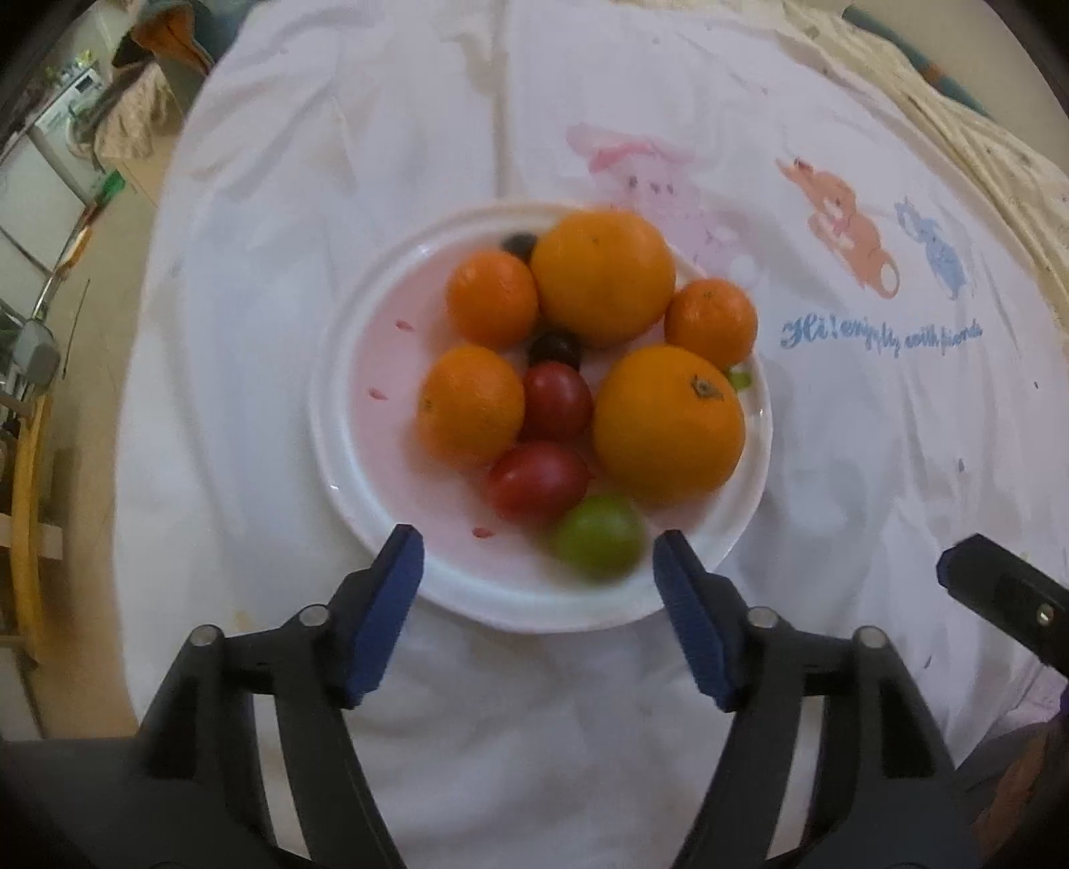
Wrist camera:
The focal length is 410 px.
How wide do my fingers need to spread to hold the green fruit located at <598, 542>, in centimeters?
3.3 cm.

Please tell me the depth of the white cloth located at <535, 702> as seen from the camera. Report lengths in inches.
5.4 in.

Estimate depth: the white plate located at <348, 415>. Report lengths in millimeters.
149 mm.

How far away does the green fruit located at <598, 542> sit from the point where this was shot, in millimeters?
140 mm.

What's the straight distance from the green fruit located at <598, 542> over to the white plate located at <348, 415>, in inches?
4.2 in.

